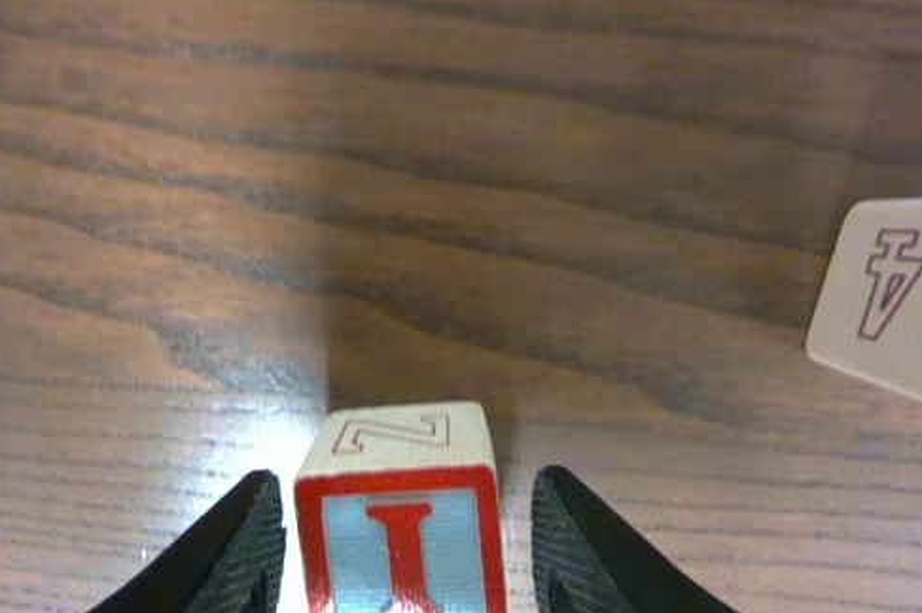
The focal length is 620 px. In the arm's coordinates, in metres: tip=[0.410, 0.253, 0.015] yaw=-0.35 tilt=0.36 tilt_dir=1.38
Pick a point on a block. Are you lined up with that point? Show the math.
Block: at (398, 479)
Where the gripper would land: (398, 515)
Gap right in the image ≈ 0.000 m
Gap up in the image ≈ 0.008 m
Image right, in the arm's axes = (cos(yaw), sin(yaw)) = (cos(-0.35), sin(-0.35)) = (0.939, -0.343)
Image up, in the arm's axes = (-sin(yaw), cos(yaw)) = (0.343, 0.939)
Move = gap right · image right + gap up · image up = 0.000 · (0.939, -0.343) + 0.008 · (0.343, 0.939) = (0.003, 0.008) m
Target = tip + move = (0.410, 0.253) + (0.003, 0.008) = (0.413, 0.261) m
Distance to move = √(0.003² + 0.008²) = 0.009 m
Lined up (within 0.02 m)? 0.009 < 0.02, so yes
